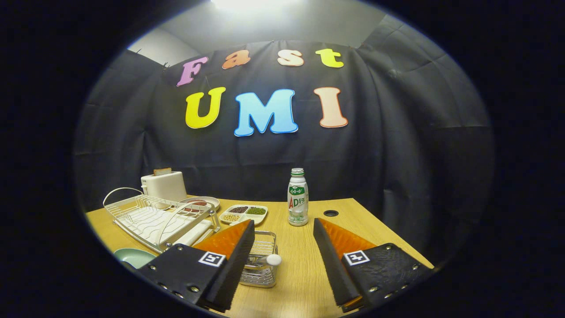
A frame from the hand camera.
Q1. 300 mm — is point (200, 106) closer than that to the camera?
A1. No

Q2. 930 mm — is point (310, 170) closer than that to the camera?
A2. Yes

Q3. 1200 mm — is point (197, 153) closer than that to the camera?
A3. Yes

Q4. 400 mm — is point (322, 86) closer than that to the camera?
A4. No

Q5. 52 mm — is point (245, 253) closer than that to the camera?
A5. No

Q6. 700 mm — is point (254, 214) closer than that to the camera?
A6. Yes

